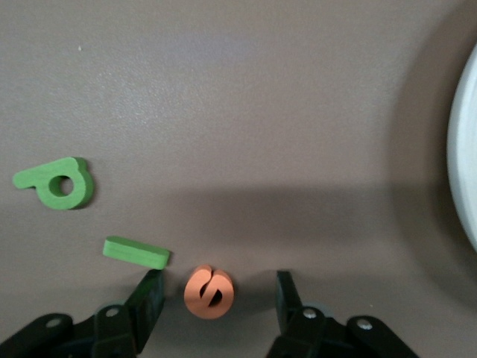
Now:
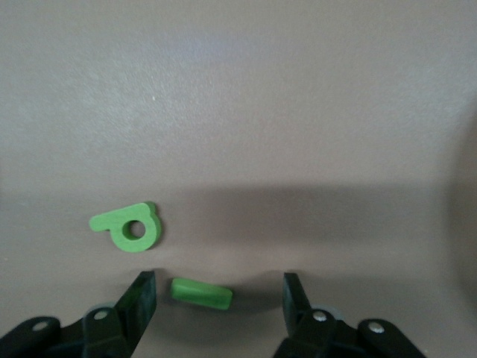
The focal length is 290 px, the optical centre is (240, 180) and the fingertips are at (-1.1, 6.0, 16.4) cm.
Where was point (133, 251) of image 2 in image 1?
[61, 209]
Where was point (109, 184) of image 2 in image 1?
[36, 140]
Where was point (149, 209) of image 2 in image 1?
[77, 164]
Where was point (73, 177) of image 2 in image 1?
out of view
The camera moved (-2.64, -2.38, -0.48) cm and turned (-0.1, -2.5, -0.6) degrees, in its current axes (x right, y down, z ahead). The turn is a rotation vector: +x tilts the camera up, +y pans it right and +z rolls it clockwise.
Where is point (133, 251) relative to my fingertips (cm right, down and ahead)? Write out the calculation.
In image 1: (61, 209)
Lens distortion: small
Corrected for the turn = (61, 209) rotated by (0.1, 2.5, 0.6) degrees = (78, 206)
Shift in x = 78 - 133 = -55 px
Pixels from centre = 78 - 240 = -162 px
Depth = (focal length * move right - pixels from centre * move ahead) / shift = (290 * (-2.64) - (-162) * (-0.48)) / (-55) = (-765.6 - 77.76) / (-55) = -843.36 / (-55) = 15.3 cm
Right of the camera = (x - centre x) * depth / focal length = (133 - 240) * 15.3 / 290 = -5.6 cm
Down from the camera = (y - centre y) * depth / focal length = (251 - 180) * 15.3 / 290 = 3.7 cm
From the fingertips = (right, down, depth) - fingertips = (-5.6, 3.7, 15.3) - (-1.1, 6.0, 16.4) = (-4.5, -2.3, -1.1) cm
Between the fingers? no
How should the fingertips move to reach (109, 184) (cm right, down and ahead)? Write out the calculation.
In image 1: (36, 140)
Lens distortion: small
Corrected for the turn = (36, 140) rotated by (0.1, 2.5, 0.6) degrees = (55, 139)
Shift in x = 55 - 109 = -54 px
Pixels from centre = 55 - 240 = -185 px
Depth = (focal length * move right - pixels from centre * move ahead) / shift = (290 * (-2.64) - (-185) * (-0.48)) / (-54) = (-765.6 - 88.8) / (-54) = -854.4 / (-54) = 15.8 cm
Right of the camera = (x - centre x) * depth / focal length = (109 - 240) * 15.8 / 290 = -7.1 cm
Down from the camera = (y - centre y) * depth / focal length = (184 - 180) * 15.8 / 290 = 0.2 cm
From the fingertips = (right, down, depth) - fingertips = (-7.1, 0.2, 15.8) - (-1.1, 6.0, 16.4) = (-6.0, -5.8, -0.6) cm
Between the fingers? no
